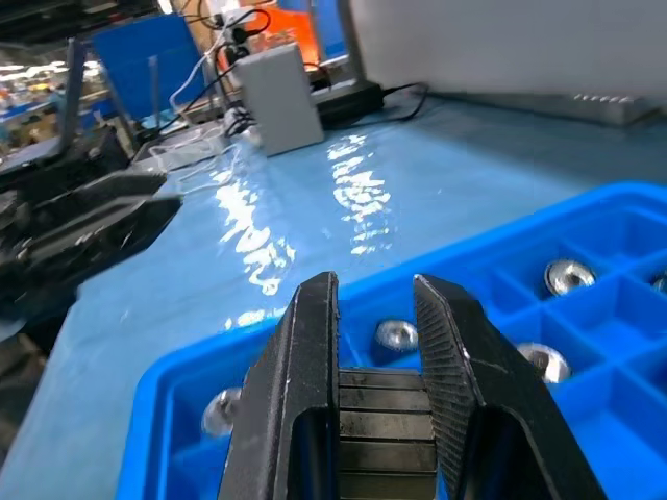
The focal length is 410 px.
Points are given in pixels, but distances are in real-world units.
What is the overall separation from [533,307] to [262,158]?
65.6 centimetres

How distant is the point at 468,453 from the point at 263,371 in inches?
1.41

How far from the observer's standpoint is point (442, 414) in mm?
77

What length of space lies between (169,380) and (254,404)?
19.9 cm

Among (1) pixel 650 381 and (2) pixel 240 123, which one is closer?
(1) pixel 650 381

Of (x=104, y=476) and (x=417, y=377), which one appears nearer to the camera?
(x=417, y=377)

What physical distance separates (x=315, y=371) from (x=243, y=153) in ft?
2.762

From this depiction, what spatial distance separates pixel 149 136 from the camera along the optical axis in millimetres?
1029

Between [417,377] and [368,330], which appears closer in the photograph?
[417,377]

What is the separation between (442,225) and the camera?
16.23 inches

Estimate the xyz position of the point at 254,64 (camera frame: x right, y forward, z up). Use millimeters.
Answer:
(-125, 712, 330)

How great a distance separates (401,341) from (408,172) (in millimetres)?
351

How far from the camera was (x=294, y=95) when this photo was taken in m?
0.743

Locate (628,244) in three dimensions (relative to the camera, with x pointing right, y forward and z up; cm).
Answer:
(20.4, 27.4, 0.6)

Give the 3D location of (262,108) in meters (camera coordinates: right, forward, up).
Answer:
(-0.118, 0.751, 0.265)

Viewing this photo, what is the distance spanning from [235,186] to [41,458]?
1.595ft

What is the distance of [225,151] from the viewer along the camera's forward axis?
2.903 feet

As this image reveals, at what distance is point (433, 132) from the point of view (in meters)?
0.669

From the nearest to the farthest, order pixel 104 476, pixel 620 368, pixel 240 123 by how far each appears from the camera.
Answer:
pixel 620 368 < pixel 104 476 < pixel 240 123

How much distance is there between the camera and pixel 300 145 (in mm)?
792

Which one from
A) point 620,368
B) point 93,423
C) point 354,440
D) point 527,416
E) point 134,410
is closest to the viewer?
point 527,416

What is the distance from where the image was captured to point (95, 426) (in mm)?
301

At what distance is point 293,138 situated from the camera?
30.87 inches
